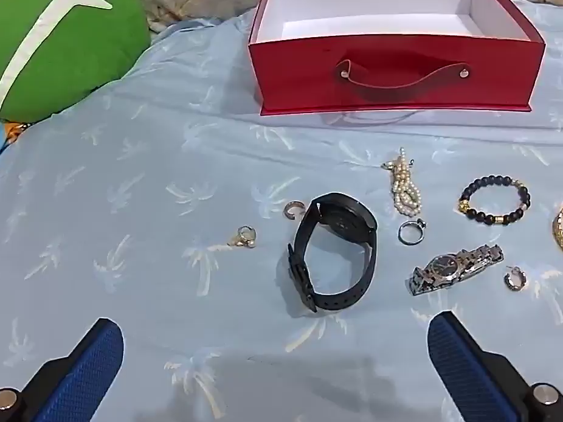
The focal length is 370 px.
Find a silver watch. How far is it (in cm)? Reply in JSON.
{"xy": [446, 270], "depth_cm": 24.4}
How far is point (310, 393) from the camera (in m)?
0.211
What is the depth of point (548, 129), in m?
0.335
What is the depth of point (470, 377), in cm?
8.0
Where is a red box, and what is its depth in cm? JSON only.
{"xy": [358, 36], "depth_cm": 33.4}
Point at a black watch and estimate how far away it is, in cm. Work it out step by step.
Position in the image: (345, 215)
Endpoints: (332, 193), (332, 310)
Apparent size = 310 - 193 = 117 px
Actual size ~ 8.3 cm
Distance = focal length * actual size / apparent size = 370 * 8.3 / 117 = 26.2 cm
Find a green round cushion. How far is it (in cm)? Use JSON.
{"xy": [47, 39], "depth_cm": 50.2}
